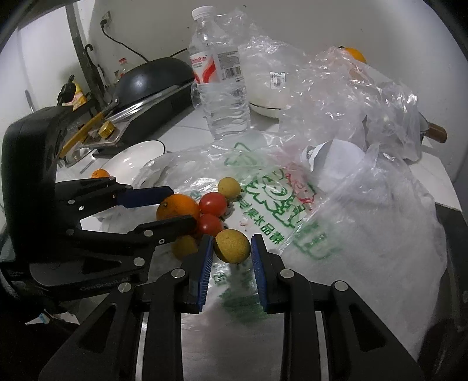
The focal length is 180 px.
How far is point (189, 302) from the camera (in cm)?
6.4
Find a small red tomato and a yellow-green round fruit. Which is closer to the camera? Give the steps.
Small red tomato: pixel (213, 202), depth ≈ 17.7 cm
Yellow-green round fruit: pixel (231, 243), depth ≈ 11.7 cm
Comparison: 11.7 < 17.7
Closer to the camera: yellow-green round fruit
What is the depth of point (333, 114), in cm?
14.1
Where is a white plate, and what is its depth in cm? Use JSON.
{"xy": [127, 163], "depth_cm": 31.5}
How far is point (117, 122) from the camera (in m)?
0.344
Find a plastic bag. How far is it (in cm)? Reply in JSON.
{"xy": [376, 234], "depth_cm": 11.7}
